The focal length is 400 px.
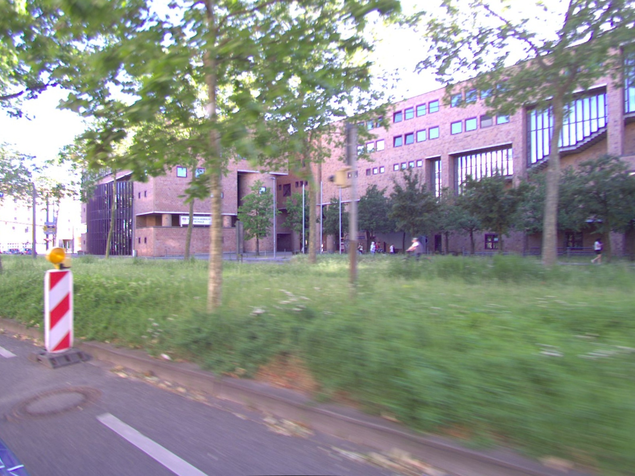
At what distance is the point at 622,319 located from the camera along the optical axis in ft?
14.8

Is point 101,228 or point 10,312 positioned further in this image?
point 101,228

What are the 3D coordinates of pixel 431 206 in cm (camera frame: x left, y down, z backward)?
(-822, -222, -2903)

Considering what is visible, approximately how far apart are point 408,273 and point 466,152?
38.5 meters

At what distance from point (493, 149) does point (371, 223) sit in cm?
1776

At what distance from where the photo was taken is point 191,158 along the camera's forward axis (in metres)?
6.99

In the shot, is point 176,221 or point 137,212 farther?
point 176,221

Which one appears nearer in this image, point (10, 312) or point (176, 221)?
point (10, 312)

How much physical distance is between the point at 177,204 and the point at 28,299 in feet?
166

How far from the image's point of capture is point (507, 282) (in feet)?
40.1

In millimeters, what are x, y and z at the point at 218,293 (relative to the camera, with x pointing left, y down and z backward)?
(2159, 1178, -8530)

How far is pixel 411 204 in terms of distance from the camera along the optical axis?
28244mm

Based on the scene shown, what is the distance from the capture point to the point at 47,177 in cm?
3497

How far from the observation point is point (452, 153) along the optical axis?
49.7 metres

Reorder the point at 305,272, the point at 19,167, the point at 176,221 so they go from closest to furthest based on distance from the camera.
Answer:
1. the point at 305,272
2. the point at 19,167
3. the point at 176,221

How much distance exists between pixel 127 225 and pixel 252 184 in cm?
2057

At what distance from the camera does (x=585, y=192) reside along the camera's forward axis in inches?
898

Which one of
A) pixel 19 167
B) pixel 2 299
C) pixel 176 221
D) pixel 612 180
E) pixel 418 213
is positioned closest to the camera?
pixel 2 299

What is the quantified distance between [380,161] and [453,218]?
75.2ft

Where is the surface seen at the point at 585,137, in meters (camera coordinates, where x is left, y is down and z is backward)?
(-26.76, -9.78, -41.03)

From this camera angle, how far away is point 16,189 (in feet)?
150

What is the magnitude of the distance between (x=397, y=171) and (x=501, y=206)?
3047cm

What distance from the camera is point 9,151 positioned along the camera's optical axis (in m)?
47.0
